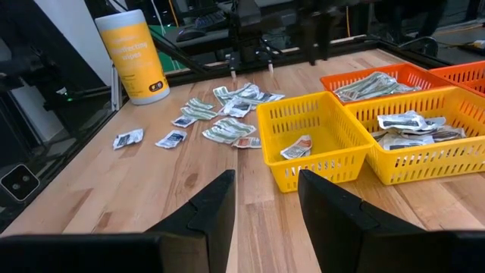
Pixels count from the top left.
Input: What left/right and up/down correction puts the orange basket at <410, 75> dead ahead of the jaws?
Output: right by 25.8 centimeters / up by 1.1 centimeters
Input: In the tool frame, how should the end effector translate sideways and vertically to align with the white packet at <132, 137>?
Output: left by 23.4 centimeters / down by 11.2 centimeters
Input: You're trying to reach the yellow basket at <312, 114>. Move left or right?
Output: right
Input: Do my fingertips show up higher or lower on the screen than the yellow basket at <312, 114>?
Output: lower
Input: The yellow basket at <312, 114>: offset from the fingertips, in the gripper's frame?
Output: right by 9.1 centimeters / down by 4.6 centimeters / forward by 27.7 centimeters
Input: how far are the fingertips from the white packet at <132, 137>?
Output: 43.6 centimeters
